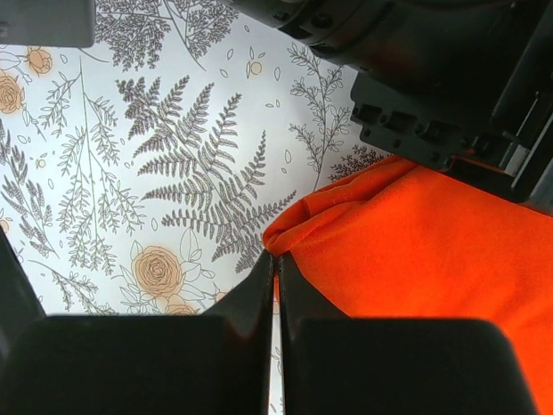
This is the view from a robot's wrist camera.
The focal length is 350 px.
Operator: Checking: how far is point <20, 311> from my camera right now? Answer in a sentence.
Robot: The camera is separated from point <20, 311> by 29.3 cm.
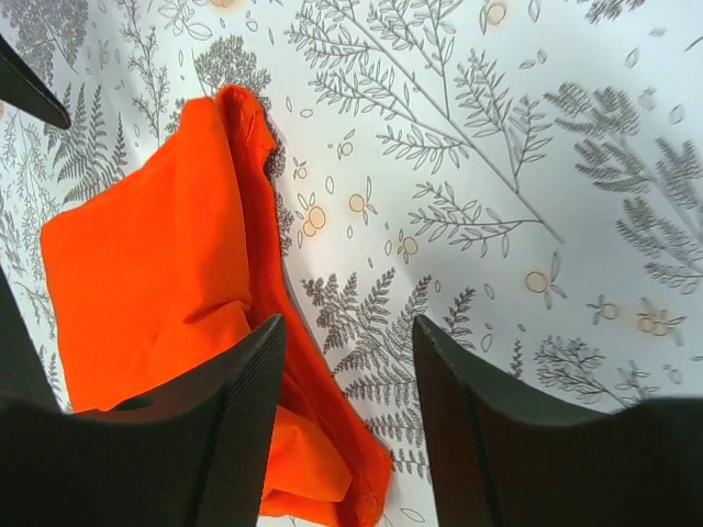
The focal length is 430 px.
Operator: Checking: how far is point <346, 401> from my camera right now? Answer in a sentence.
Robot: The camera is separated from point <346, 401> by 22.4 cm.
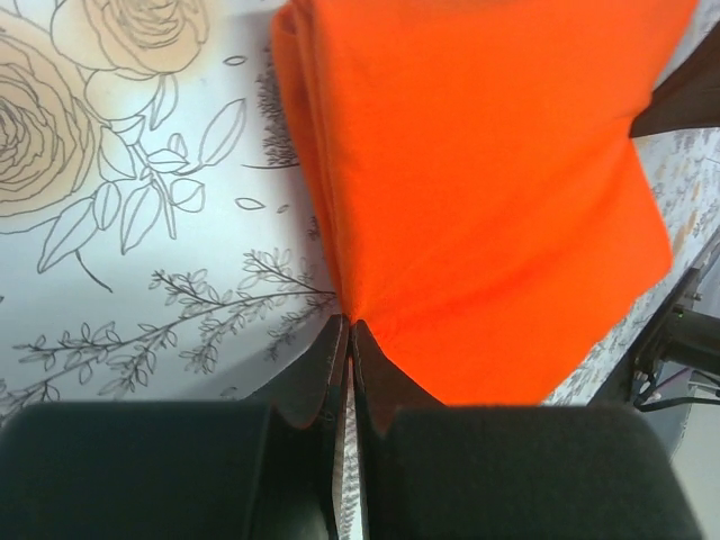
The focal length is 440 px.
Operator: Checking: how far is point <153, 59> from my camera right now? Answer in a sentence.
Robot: The camera is separated from point <153, 59> by 10.0 cm.
